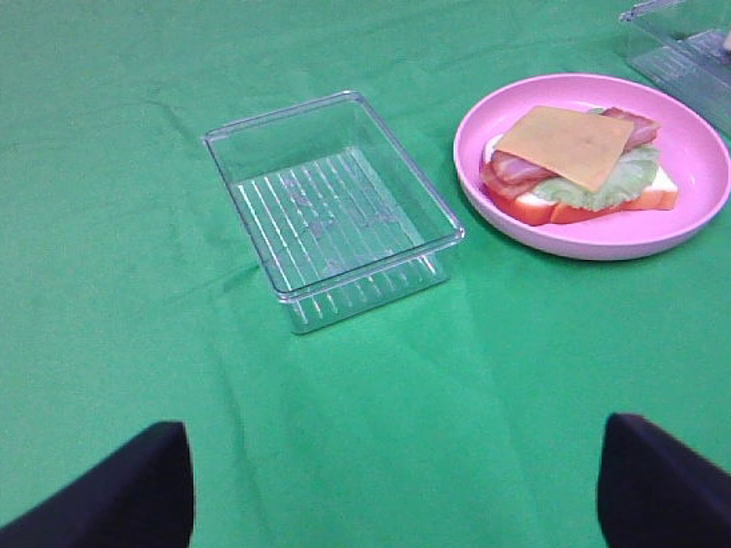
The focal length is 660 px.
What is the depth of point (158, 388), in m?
0.419
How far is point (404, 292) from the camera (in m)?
0.464
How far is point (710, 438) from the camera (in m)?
0.389
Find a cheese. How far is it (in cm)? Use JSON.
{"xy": [578, 146], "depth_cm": 50.4}
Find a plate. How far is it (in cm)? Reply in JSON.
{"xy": [694, 154], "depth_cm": 53.6}
